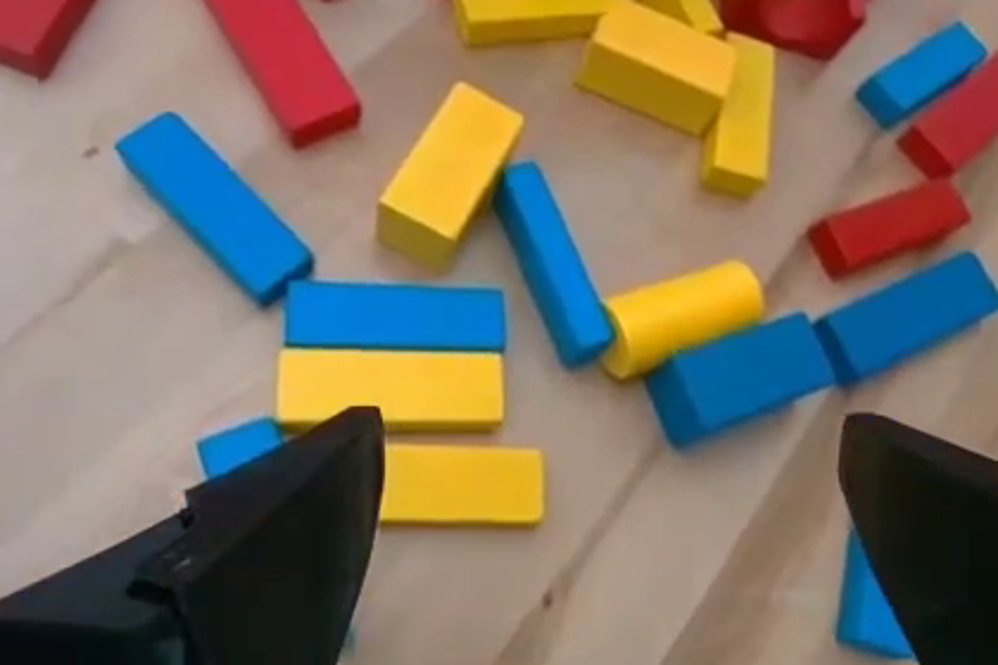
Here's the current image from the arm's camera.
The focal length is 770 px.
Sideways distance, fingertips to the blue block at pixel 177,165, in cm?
13.8 cm left

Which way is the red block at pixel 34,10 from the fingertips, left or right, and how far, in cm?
19.3 cm left

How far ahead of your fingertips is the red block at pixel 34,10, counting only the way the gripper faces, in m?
0.200 m

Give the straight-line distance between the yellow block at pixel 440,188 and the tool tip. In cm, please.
18.4 cm

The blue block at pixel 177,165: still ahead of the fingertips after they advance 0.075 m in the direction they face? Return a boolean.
true

